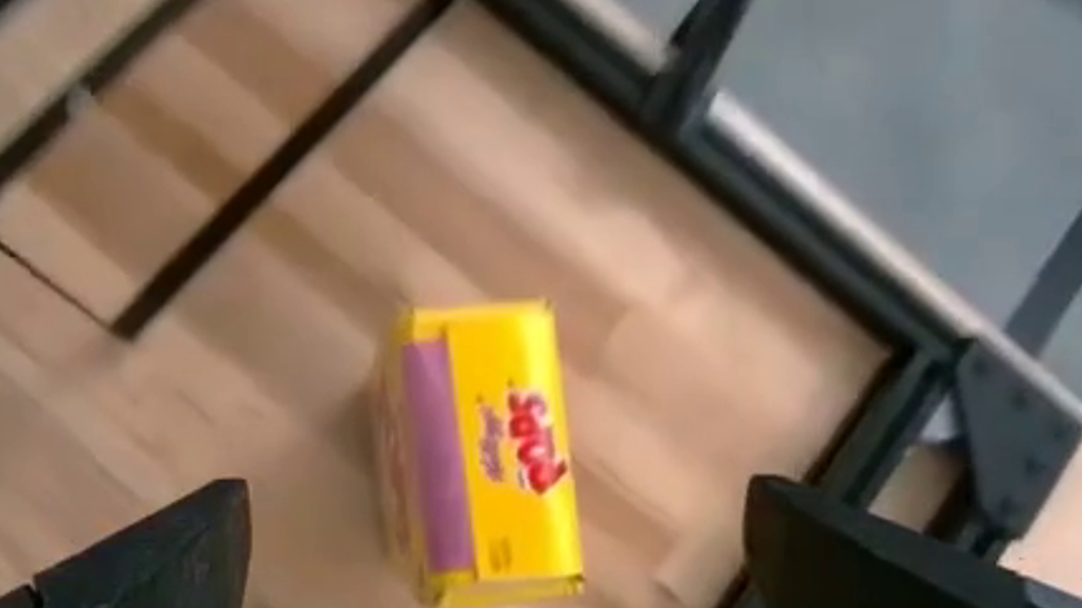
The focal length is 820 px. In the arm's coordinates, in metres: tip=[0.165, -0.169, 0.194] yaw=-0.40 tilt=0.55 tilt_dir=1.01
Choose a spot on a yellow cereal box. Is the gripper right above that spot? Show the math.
Yellow cereal box: pixel (477, 480)
Where the gripper would land: (439, 513)
Offset right in the picture ≈ 0.009 m
Offset up in the picture ≈ 0.008 m
Picture right, in the arm's axes = (cos(yaw), sin(yaw)) = (cos(-0.40), sin(-0.40)) = (0.921, -0.389)
Picture up, in the arm's axes = (-sin(yaw), cos(yaw)) = (0.389, 0.921)
Move = offset right · picture right + offset up · picture up = 0.009 · (0.921, -0.389) + 0.008 · (0.389, 0.921) = (0.011, 0.004) m
Goal = tip + move = (0.165, -0.169) + (0.011, 0.004) = (0.176, -0.165) m
Distance to move = √(0.011² + 0.004²) = 0.012 m
Lined up (within 0.02 m)? 0.012 < 0.02, so yes
